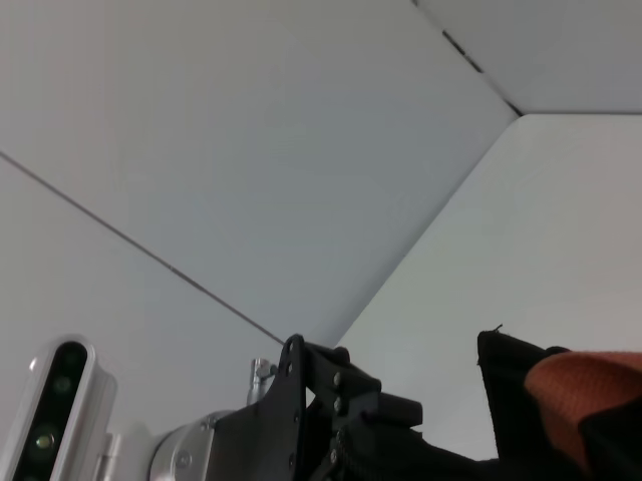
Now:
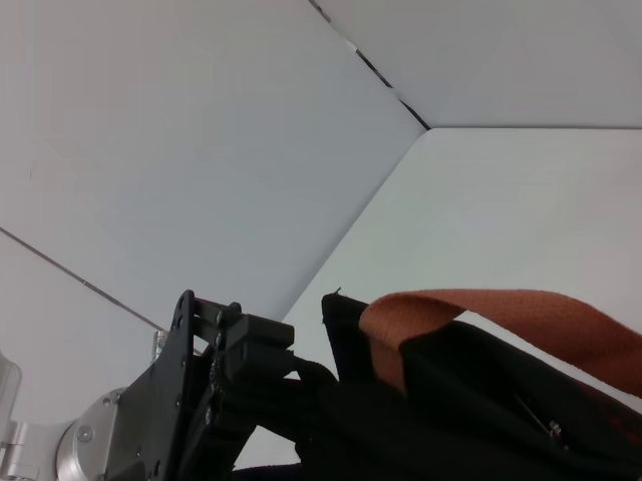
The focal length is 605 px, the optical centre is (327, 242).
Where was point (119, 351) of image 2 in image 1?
[201, 335]
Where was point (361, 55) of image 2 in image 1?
[451, 38]
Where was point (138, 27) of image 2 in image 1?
[226, 14]
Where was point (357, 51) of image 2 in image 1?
[444, 33]
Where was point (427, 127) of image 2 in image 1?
[520, 113]
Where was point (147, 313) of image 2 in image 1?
[228, 299]
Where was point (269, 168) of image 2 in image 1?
[351, 157]
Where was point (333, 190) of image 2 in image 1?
[416, 180]
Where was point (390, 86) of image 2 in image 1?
[481, 71]
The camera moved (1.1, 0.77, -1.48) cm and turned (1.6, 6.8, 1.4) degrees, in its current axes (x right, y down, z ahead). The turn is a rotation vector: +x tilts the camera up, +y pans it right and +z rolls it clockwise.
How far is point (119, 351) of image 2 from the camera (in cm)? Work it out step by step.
Match in image 1: (201, 335)
Lens distortion: small
With the camera's turn undone = (201, 335) rotated by (-1.6, -6.8, -1.4) degrees = (126, 360)
Disparity in y = 360 − 351 = 9 px, too small to triangulate
Depth by eye ≈ 67.4 cm
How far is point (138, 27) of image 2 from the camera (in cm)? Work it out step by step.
Match in image 1: (226, 14)
Lens distortion: small
With the camera's turn undone = (226, 14) rotated by (-1.6, -6.8, -1.4) degrees = (146, 31)
Disparity in x = 146 − 138 = 8 px, too small to triangulate
Depth by eye ≈ 62.5 cm
